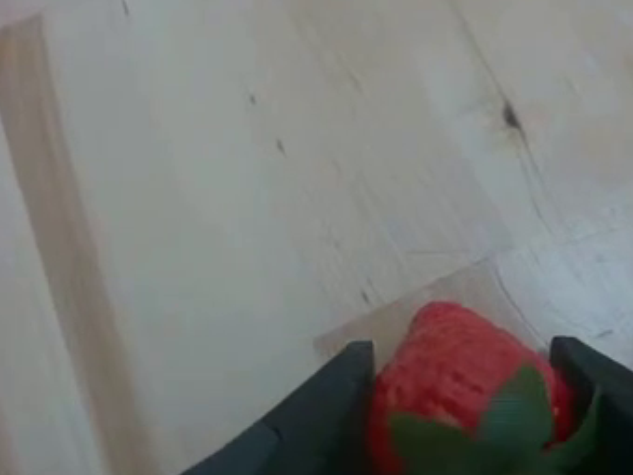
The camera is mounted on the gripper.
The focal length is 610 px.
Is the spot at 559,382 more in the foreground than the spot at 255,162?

yes

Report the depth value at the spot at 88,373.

122 mm

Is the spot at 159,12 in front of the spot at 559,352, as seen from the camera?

no

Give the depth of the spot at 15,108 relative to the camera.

146 mm

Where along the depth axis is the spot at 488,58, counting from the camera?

130 mm

